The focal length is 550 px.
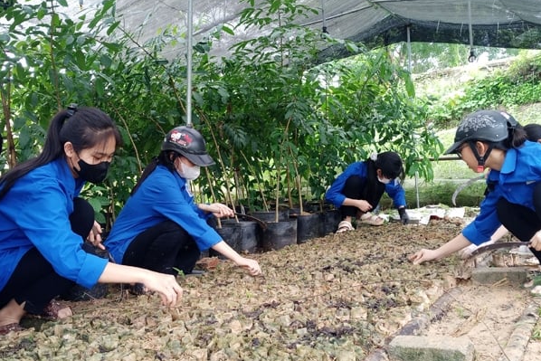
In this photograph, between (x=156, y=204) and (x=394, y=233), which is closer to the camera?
(x=156, y=204)

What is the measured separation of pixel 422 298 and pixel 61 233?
1.57 metres

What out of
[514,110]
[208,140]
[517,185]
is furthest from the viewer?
[514,110]

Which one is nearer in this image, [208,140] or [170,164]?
[170,164]

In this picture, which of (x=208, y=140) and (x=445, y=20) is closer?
(x=208, y=140)

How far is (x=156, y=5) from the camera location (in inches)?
189

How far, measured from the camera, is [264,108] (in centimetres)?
421

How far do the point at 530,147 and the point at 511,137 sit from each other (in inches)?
3.8

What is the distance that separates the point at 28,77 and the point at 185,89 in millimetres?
1122

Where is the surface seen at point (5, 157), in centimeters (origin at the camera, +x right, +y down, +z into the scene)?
(-143, -12, 291)

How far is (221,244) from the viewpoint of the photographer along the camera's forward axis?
2.64 meters

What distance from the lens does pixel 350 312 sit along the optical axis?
2268 mm

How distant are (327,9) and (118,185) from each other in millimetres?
3141

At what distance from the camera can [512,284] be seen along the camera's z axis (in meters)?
2.85

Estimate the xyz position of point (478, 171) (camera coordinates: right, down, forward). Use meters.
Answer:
(0.95, -0.04, 2.58)

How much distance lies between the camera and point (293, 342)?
192 centimetres

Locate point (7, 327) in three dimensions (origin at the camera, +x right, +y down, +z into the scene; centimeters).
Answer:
(-107, 60, 216)

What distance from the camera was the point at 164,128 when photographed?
146 inches

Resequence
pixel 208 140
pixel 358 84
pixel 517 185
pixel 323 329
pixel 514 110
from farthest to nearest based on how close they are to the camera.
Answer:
pixel 514 110 → pixel 358 84 → pixel 208 140 → pixel 517 185 → pixel 323 329

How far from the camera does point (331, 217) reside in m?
5.27

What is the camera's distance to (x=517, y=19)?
5.05 metres

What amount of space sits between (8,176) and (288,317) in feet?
4.05

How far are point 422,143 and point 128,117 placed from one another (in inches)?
123
